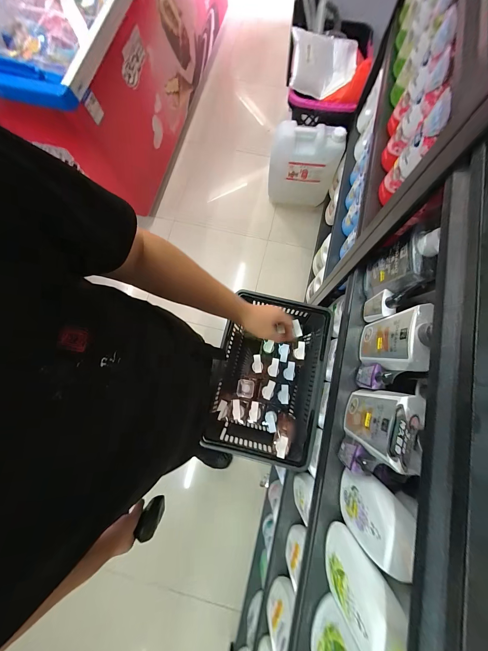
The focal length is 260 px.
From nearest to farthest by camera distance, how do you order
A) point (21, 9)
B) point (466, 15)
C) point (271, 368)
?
point (466, 15) → point (271, 368) → point (21, 9)

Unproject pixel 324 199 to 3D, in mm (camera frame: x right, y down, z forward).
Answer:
(478, -757, 1459)

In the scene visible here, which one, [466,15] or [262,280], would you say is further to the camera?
[262,280]

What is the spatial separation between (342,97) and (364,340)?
49.24 inches

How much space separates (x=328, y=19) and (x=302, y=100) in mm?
451

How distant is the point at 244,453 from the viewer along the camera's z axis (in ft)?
2.429

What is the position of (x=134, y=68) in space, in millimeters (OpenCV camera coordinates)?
(-539, -1268, 1190)

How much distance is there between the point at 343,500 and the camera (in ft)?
1.609

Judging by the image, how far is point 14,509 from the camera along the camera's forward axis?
0.278 metres

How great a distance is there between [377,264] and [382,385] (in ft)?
0.804

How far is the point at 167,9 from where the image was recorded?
126.1 cm

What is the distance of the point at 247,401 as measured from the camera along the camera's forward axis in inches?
33.04

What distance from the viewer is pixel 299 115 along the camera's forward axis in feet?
3.945

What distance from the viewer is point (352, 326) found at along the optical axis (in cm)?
60.0

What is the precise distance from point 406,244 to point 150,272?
1.453ft

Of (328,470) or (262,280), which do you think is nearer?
(328,470)

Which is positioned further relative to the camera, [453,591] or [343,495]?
[343,495]

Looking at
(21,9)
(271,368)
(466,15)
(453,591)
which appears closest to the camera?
(453,591)

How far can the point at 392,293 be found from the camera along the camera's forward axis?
48.1 cm

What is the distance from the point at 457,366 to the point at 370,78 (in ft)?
4.335

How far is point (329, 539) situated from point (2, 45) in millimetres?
2371

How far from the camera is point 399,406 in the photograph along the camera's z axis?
1.224 ft

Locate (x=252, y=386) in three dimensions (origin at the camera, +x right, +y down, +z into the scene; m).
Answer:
(0.028, 0.182, 0.816)
